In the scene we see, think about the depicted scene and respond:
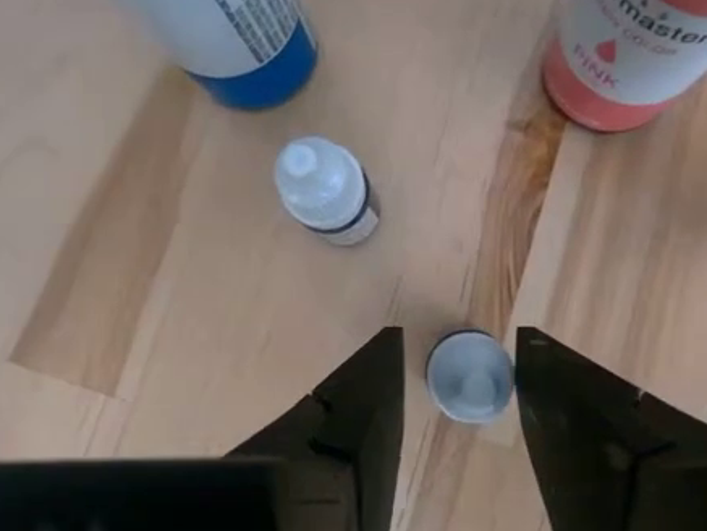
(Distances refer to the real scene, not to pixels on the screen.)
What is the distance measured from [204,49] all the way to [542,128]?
0.279ft

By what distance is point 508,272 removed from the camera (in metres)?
0.133

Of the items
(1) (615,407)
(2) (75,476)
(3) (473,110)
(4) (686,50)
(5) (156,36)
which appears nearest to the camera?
(2) (75,476)

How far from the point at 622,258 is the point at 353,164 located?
0.075 meters

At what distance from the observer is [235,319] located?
0.143m

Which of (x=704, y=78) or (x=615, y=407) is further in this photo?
(x=704, y=78)

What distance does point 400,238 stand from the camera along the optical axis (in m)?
0.138

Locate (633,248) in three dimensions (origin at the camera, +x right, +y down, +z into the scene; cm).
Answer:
(7.3, -0.4, 12.9)

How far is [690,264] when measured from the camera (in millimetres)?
126

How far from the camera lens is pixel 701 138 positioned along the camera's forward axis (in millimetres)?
128

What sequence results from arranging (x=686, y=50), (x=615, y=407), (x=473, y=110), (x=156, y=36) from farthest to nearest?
(x=473, y=110), (x=156, y=36), (x=686, y=50), (x=615, y=407)

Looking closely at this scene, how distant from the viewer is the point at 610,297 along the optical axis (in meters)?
0.129

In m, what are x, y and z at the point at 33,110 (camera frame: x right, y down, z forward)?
(-0.089, -0.043, 0.156)

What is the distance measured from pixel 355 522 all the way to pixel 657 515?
1.29 inches

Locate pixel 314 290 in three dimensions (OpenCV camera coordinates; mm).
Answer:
(-10, 7, 140)

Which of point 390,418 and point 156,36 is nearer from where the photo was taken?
point 390,418

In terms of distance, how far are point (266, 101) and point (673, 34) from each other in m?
0.096

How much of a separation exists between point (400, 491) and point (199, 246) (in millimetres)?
83

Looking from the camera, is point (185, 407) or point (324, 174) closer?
point (324, 174)

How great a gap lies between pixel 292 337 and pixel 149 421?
43 millimetres

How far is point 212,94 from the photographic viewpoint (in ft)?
0.461

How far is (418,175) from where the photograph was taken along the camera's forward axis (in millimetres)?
139

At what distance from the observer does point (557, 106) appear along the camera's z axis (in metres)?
0.135
